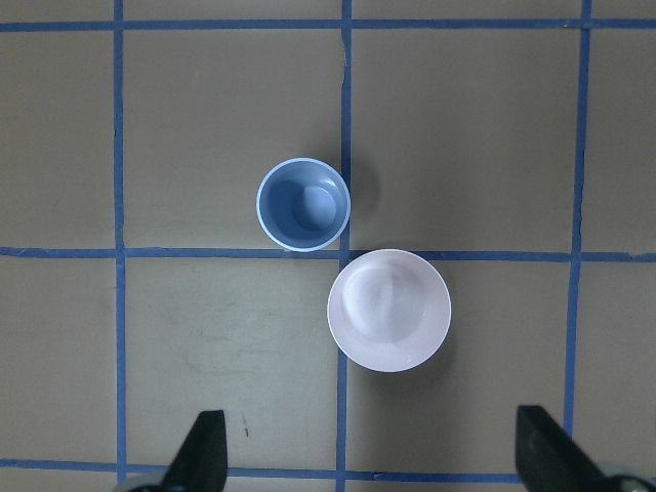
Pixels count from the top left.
| range to pixel <198, 402> | 51.5 cm. |
| Euclidean pixel <479, 365>–pixel <226, 82> | 39.9 cm. |
| distance from camera to pixel <292, 238> | 47.5 cm. |
| pixel <437, 155> camera range | 49.3 cm. |
| estimated depth of pixel <226, 82> | 49.8 cm. |
| distance from camera to pixel <479, 365> | 50.2 cm. |
